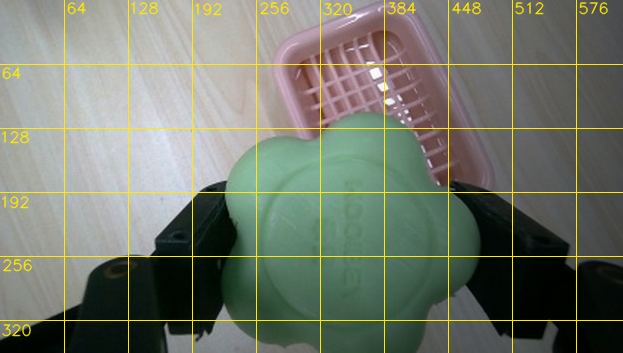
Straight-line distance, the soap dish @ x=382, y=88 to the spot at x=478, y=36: 7.6 centimeters.
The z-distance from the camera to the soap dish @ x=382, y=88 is 18.0 centimeters.
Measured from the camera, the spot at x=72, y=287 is 19.1 centimeters away.
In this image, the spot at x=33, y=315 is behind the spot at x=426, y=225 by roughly 12.1 centimeters.
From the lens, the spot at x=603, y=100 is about 19.0 centimeters away.
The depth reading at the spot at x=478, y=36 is 19.7 centimeters.
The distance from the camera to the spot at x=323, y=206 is 6.9 centimeters.
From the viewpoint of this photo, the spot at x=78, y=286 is 19.1 centimeters away.
